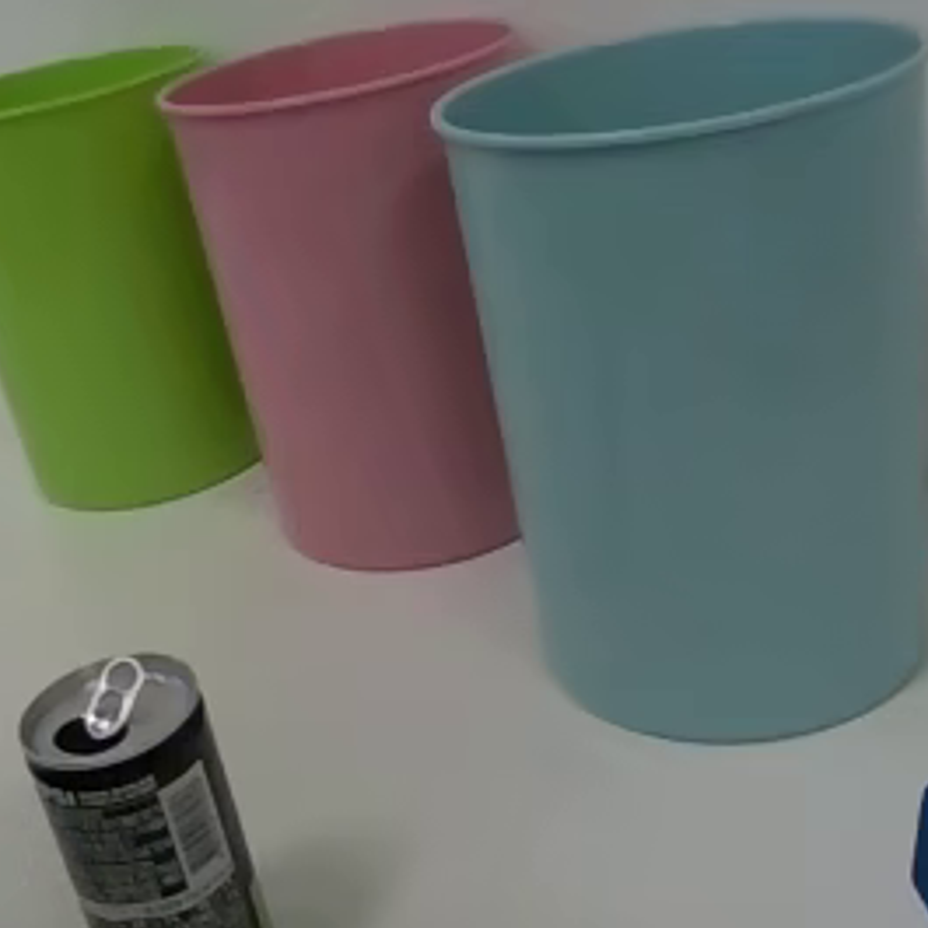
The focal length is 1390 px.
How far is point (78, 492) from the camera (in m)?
0.758
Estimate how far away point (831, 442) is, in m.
0.436
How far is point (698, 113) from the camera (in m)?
0.534
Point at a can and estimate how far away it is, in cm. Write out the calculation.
Position in the image: (134, 793)
Endpoints: (67, 871), (237, 814)
Span in the image = sqrt((237 - 67)**2 + (871 - 814)**2) = 179 px
Physical span ~ 5.0 cm
Distance = focal length * physical span / span in the image = 1390 * 5.0 / 179 = 38.8 cm
